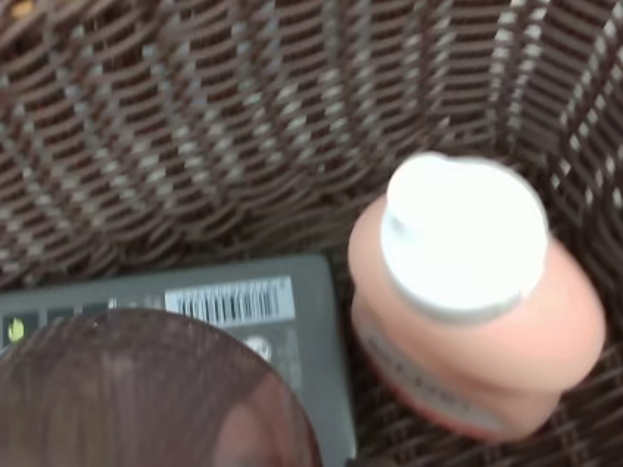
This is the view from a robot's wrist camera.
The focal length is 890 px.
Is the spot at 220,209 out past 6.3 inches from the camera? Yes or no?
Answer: Yes
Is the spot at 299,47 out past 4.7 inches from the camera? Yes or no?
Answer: Yes
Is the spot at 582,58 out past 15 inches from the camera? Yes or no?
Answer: No
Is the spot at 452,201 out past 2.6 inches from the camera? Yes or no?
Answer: Yes
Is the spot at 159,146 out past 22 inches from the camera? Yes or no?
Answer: No
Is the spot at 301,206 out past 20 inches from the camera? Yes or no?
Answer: No
